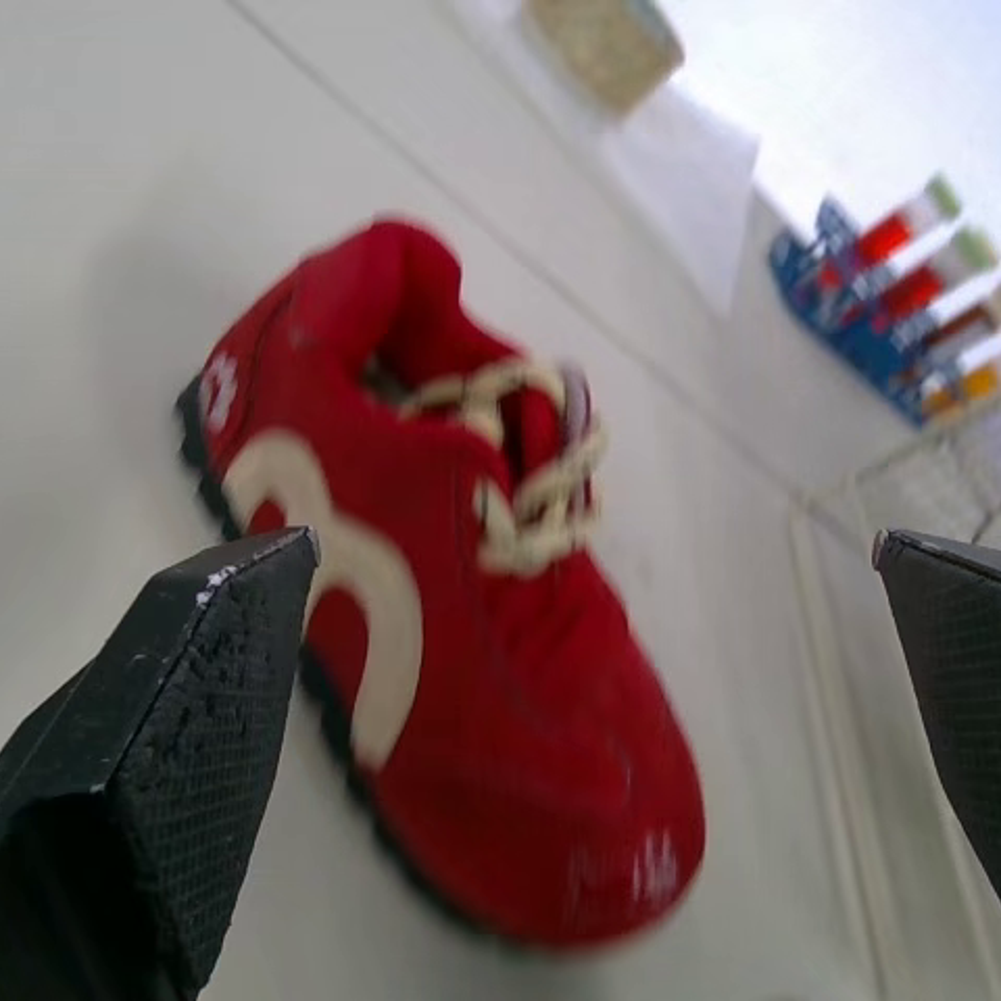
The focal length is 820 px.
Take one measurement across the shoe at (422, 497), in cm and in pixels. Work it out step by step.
Physical size: about 14.9 cm
Edges: (302, 263), (644, 927)
Apparent size = sqrt((644 - 302)^2 + (927 - 263)^2) = 747 px
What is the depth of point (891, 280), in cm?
59.5
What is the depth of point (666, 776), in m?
0.167
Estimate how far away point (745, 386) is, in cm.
40.3
